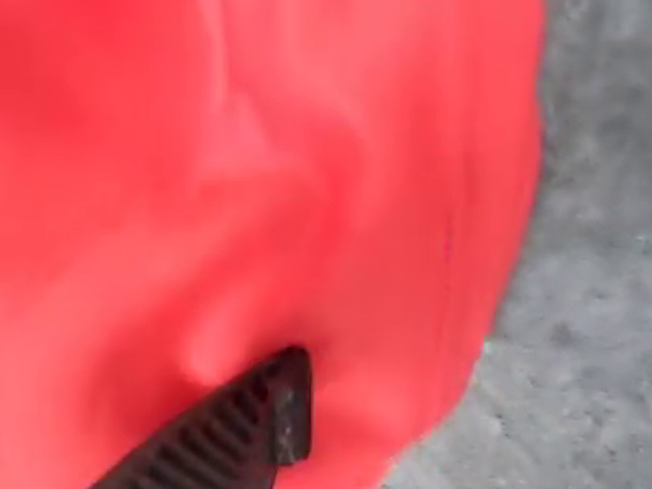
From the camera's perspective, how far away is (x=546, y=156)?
0.162m

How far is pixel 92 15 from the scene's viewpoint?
156 mm

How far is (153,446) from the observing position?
0.104 m

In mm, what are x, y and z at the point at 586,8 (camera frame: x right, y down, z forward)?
(56, -51, 155)

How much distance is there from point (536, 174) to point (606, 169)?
0.051 feet

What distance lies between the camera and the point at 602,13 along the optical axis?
15.4 cm

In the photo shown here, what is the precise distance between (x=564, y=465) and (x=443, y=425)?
0.103 ft

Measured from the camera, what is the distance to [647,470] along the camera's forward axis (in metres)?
0.173

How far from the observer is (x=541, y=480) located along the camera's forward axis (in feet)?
0.583

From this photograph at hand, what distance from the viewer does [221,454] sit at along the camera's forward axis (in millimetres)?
105

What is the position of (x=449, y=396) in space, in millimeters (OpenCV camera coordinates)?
(30, 37, 173)

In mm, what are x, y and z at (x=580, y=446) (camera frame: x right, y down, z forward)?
(62, 50, 174)

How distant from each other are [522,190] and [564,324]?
35 mm

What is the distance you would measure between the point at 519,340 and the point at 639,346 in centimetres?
2.8

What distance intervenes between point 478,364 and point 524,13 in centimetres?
8.1

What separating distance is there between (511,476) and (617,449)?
2.7 cm

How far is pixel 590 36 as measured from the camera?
0.156 metres

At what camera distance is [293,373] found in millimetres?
127
